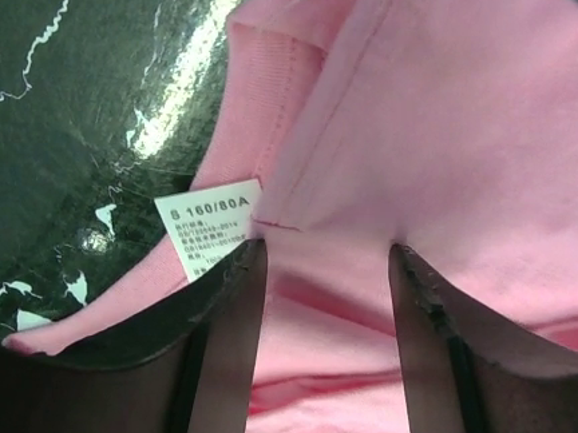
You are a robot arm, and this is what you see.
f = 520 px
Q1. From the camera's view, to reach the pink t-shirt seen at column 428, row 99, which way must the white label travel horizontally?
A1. Right.

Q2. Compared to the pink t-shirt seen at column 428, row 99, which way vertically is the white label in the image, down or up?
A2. Down.

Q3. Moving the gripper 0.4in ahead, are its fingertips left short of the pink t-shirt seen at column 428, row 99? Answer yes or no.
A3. Yes.

